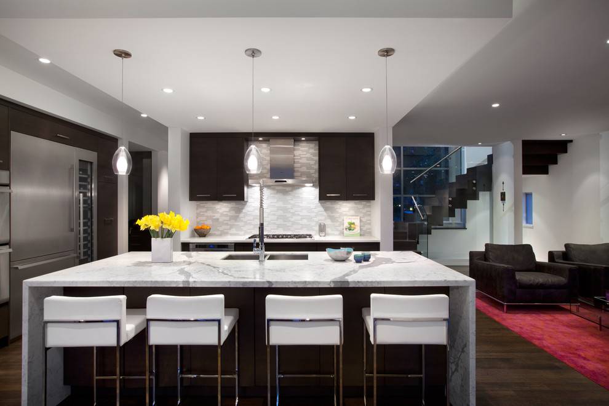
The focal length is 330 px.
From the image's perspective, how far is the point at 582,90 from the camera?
392cm

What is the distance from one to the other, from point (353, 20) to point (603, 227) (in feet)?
22.7

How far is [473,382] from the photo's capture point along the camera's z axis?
2.20 m

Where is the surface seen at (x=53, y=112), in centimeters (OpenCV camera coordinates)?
(-304, -110, 404)

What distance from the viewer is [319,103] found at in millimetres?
3762

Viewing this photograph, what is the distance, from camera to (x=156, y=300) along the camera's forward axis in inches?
81.7

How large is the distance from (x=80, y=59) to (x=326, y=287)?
2602mm

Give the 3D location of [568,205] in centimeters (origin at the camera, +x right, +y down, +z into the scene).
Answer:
(551, 6, 695)

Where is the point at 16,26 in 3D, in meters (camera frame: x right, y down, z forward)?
(-1.84, -1.13, 2.13)

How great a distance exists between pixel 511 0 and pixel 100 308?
121 inches

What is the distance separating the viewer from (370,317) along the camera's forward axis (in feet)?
7.41

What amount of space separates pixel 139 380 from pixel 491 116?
557cm

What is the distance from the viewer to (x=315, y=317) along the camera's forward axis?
2.09 meters

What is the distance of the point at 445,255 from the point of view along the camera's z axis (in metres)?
8.42

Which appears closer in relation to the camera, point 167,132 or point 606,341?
point 606,341

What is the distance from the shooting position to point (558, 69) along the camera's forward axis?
10.8 ft

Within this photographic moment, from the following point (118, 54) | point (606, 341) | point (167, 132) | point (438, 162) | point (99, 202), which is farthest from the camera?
point (438, 162)

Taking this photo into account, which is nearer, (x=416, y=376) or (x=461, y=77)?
(x=416, y=376)

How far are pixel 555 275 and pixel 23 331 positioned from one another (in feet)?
19.4

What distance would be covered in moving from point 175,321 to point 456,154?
27.3ft

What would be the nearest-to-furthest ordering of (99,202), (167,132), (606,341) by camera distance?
(606,341) < (99,202) < (167,132)

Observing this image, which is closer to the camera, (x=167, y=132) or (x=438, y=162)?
(x=167, y=132)

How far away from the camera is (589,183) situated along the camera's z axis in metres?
6.50
